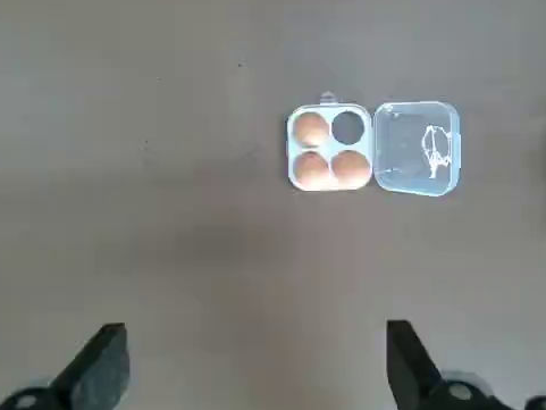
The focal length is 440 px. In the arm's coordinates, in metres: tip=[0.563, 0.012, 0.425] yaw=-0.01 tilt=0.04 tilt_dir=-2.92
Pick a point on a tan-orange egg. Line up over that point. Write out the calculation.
Tan-orange egg: pixel (312, 174)
Where the gripper would land: (290, 175)
Offset right in the picture ≈ 0.027 m
Offset up in the picture ≈ 0.004 m
Picture right, in the arm's axes = (cos(yaw), sin(yaw)) = (cos(-0.01), sin(-0.01)) = (1.000, -0.010)
Picture up, in the arm's axes = (-sin(yaw), cos(yaw)) = (0.010, 1.000)
Move = offset right × picture right + offset up × picture up = 0.027 × (1.000, -0.010) + 0.004 × (0.010, 1.000) = (0.027, 0.004) m
Target = tip + move = (0.563, 0.012) + (0.027, 0.004) = (0.590, 0.016) m
Distance to move = √(0.027² + 0.004²) = 0.027 m
Lined up to begin with (within 0.02 m)? 0.027 ≥ 0.02, so no
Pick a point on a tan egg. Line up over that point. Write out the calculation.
Tan egg: pixel (310, 125)
Where the gripper would land: (290, 175)
Offset right in the picture ≈ 0.024 m
Offset up in the picture ≈ 0.061 m
Picture right, in the arm's axes = (cos(yaw), sin(yaw)) = (cos(-0.01), sin(-0.01)) = (1.000, -0.010)
Picture up, in the arm's axes = (-sin(yaw), cos(yaw)) = (0.010, 1.000)
Move = offset right × picture right + offset up × picture up = 0.024 × (1.000, -0.010) + 0.061 × (0.010, 1.000) = (0.025, 0.061) m
Target = tip + move = (0.563, 0.012) + (0.025, 0.061) = (0.588, 0.073) m
Distance to move = √(0.025² + 0.061²) = 0.066 m
Lined up to begin with (within 0.02 m)? 0.066 ≥ 0.02, so no
